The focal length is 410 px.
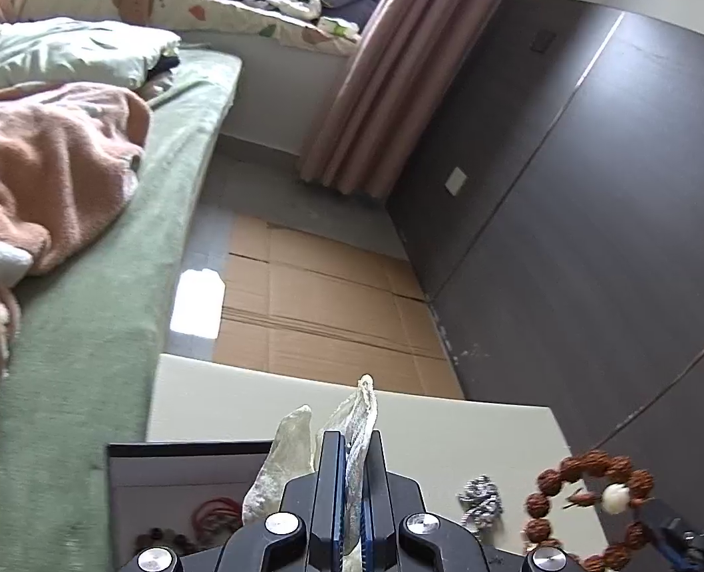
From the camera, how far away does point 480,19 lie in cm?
128.9

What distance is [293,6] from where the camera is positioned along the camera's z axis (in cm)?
138.9

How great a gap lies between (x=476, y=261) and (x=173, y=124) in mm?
916

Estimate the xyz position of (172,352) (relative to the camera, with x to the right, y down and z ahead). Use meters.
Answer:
(-0.386, 0.135, 0.815)

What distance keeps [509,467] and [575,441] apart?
1.681 ft

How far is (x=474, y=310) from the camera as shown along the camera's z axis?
3.801 ft

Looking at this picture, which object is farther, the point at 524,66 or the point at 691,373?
the point at 524,66

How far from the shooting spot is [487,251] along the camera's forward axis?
1.163 meters

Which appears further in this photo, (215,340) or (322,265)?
(322,265)

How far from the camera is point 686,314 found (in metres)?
0.572

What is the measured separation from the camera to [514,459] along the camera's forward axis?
0.361m

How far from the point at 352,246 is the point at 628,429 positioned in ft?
3.563

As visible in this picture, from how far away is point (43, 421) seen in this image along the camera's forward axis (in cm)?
20.1

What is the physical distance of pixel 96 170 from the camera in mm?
347

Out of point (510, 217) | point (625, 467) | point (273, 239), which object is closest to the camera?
point (625, 467)

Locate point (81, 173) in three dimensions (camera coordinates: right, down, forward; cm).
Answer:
(-26.6, -12.1, 33.3)

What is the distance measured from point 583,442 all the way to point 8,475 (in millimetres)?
907

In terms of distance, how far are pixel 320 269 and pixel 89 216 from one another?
0.961 meters

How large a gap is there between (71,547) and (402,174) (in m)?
1.800

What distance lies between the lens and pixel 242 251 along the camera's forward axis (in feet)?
3.922

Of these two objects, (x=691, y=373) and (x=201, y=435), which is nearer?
(x=201, y=435)

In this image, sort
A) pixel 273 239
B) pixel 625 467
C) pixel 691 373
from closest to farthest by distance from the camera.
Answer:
pixel 625 467 → pixel 691 373 → pixel 273 239

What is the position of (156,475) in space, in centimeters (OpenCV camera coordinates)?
(-11.2, 10.4, 19.5)
